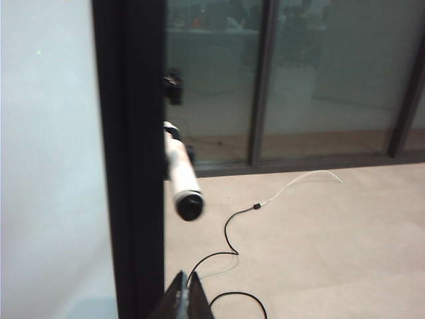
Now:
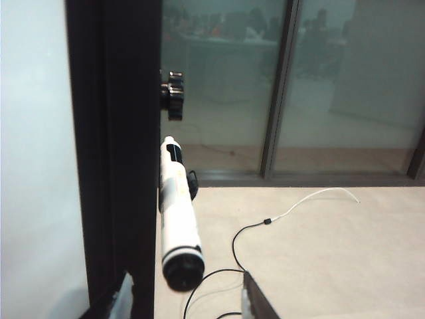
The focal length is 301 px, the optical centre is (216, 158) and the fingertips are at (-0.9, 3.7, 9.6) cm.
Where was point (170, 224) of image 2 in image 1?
[178, 178]
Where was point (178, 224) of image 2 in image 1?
[184, 178]
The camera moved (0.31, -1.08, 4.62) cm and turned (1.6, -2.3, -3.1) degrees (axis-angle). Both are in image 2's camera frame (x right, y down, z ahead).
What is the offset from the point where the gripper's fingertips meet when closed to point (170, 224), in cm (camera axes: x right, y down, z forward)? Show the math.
Same point in image 1: (178, 178)
Lens distortion: small
Without the rotation = (178, 178) rotated by (-1.6, 2.3, 3.1) degrees = (189, 185)
Shift in y = 185 - 224 = -39 px
Pixels from centre = 185 - 158 = 27 px
Depth = (focal length · move down - pixels from centre · move ahead) / shift = (301 · (-1.08) - 27 · 4.62) / (-39) = (-325.08 - 124.74) / (-39) = -449.82 / (-39) = 11.5 cm
Right of the camera = (x - centre x) · depth / focal length = (170 - 216) · 11.5 / 301 = -1.8 cm
Down from the camera = (y - centre y) · depth / focal length = (224 - 158) · 11.5 / 301 = 2.5 cm
From the fingertips = (right, down, depth) - fingertips = (-1.8, 2.5, 11.5) - (-0.9, 3.7, 9.6) = (-0.9, -1.2, 1.9) cm
Would closing now pinch that exact spot? no
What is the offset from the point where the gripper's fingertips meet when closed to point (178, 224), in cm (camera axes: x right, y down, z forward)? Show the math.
Same point in image 1: (184, 178)
Lens distortion: small
Without the rotation = (184, 178) rotated by (-1.6, 2.3, 3.1) degrees = (195, 185)
Shift in y = 185 - 224 = -39 px
Pixels from centre = 185 - 158 = 27 px
Depth = (focal length · move down - pixels from centre · move ahead) / shift = (301 · (-1.08) - 27 · 4.62) / (-39) = (-325.08 - 124.74) / (-39) = -449.82 / (-39) = 11.5 cm
Right of the camera = (x - centre x) · depth / focal length = (178 - 216) · 11.5 / 301 = -1.5 cm
Down from the camera = (y - centre y) · depth / focal length = (224 - 158) · 11.5 / 301 = 2.5 cm
From the fingertips = (right, down, depth) - fingertips = (-1.5, 2.5, 11.5) - (-0.9, 3.7, 9.6) = (-0.6, -1.2, 1.9) cm
Would closing now pinch that exact spot? no
